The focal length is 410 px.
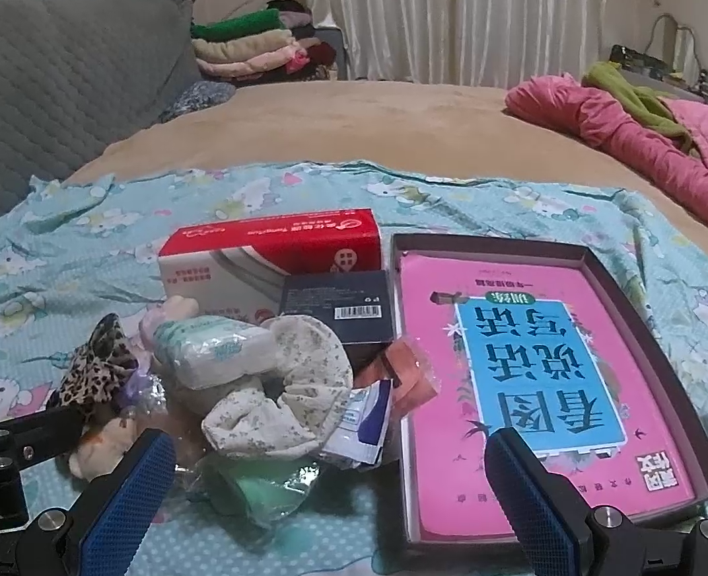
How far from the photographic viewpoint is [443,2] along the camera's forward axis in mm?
2281

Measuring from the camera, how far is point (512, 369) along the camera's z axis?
0.294 metres

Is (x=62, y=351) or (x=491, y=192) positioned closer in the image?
(x=62, y=351)

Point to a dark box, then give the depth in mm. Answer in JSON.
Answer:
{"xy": [338, 305], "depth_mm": 267}

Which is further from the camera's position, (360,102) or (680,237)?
(360,102)

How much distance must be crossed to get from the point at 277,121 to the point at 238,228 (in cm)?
78.6

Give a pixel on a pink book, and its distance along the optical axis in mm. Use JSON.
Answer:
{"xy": [533, 375], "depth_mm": 289}

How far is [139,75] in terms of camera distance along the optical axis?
115.0 cm

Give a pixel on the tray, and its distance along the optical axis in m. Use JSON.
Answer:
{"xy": [636, 340], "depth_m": 0.302}

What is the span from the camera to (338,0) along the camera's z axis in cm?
227.5

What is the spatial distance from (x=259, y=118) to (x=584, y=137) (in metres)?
0.882

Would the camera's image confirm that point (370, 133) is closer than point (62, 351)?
No

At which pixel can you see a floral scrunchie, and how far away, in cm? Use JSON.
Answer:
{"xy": [288, 388], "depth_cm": 21.5}

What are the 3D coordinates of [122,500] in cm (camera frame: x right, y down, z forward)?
(-5.4, 4.8, 7.4)

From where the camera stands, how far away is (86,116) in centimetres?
88.2

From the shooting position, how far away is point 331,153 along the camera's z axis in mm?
744

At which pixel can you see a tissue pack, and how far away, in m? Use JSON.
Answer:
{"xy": [216, 352], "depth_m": 0.194}

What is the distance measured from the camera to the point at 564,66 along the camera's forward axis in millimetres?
2514

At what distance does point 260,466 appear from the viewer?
0.187 meters

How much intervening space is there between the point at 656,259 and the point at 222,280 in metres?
0.511

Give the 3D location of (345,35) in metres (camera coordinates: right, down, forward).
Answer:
(-0.035, -1.741, 2.424)

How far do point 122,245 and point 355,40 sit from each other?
2.597 meters
